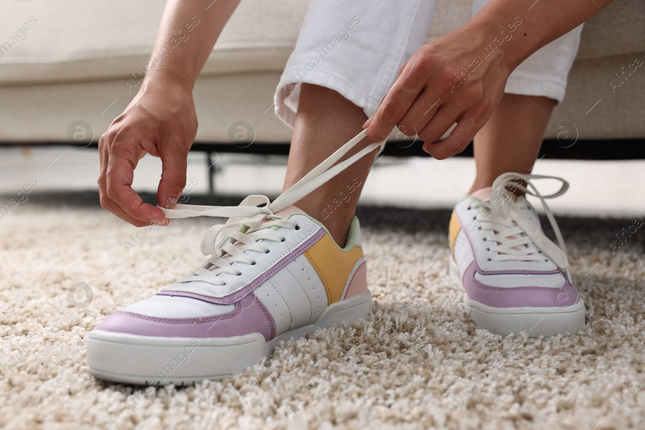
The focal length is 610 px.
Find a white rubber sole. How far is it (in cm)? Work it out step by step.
Position in the image: (197, 351)
Endpoints: (91, 370), (369, 312)
Size in the image = √((369 - 91)² + (370 - 312)²) = 284 px
Physical size ≈ 22.0 cm
Depth = focal length · physical size / size in the image = 610 · 22.0 / 284 = 47.3 cm
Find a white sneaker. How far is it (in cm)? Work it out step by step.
Position in the image: (512, 262)
Endpoints: (481, 190), (544, 336)
Size in the image = √((544 - 481)² + (336 - 190)²) = 159 px
Physical size ≈ 15.8 cm
Depth = focal length · physical size / size in the image = 610 · 15.8 / 159 = 60.6 cm
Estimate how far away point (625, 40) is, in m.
0.800
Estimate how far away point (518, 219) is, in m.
0.644
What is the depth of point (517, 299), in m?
0.564
